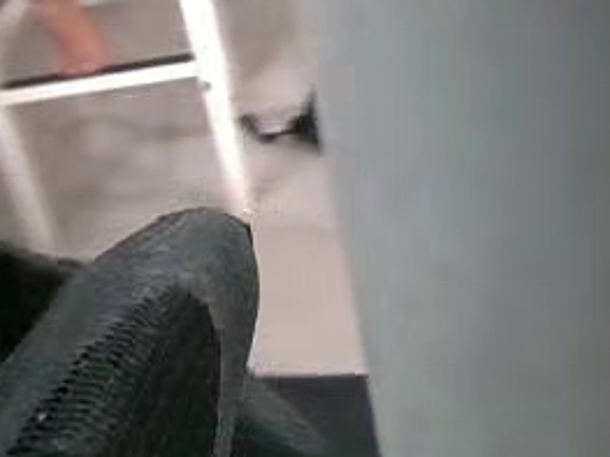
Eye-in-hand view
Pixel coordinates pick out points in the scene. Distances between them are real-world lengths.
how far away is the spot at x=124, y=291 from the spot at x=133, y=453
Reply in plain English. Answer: The real-world distance between the spot at x=133, y=453 and the spot at x=124, y=291 is approximately 16 mm.
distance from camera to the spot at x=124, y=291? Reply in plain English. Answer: The distance from the camera to the spot at x=124, y=291 comes out to 82 mm.
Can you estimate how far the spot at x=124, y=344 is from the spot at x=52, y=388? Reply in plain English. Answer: The distance separating the spot at x=52, y=388 and the spot at x=124, y=344 is roughly 6 mm.
